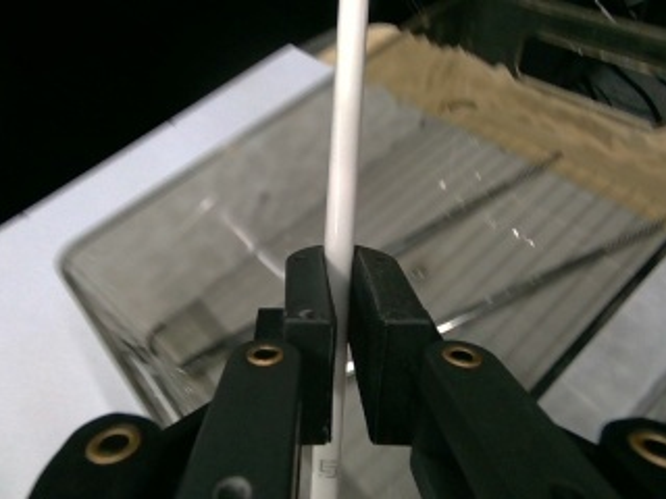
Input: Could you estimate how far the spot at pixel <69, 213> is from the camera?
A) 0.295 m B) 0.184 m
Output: A
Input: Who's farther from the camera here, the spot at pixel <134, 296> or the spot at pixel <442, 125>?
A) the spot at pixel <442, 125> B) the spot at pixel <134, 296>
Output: A
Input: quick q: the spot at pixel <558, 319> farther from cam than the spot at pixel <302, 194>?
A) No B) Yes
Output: A
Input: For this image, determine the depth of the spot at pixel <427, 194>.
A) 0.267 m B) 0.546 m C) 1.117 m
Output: A
